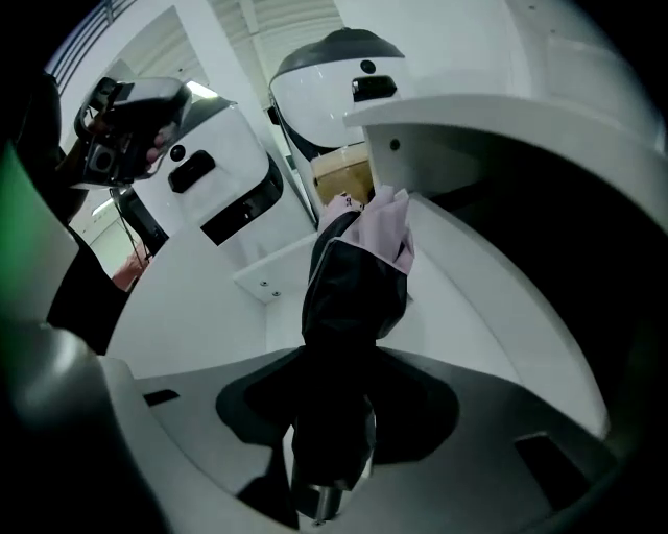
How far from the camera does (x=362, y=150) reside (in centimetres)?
32.8

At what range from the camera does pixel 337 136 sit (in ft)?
1.52

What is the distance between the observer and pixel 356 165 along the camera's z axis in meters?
0.30

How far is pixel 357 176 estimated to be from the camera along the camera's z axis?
310 mm

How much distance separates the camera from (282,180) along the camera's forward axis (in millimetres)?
432

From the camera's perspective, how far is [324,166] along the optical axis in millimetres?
331

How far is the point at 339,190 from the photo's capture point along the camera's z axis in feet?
1.08

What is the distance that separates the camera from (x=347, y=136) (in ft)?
1.54
